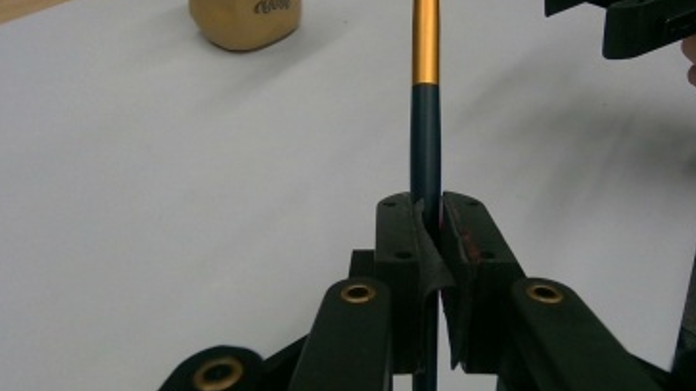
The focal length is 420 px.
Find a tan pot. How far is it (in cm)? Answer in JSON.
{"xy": [246, 10], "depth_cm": 29.6}
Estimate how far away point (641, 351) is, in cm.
20.0
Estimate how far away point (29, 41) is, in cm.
31.1
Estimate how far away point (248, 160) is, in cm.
25.5
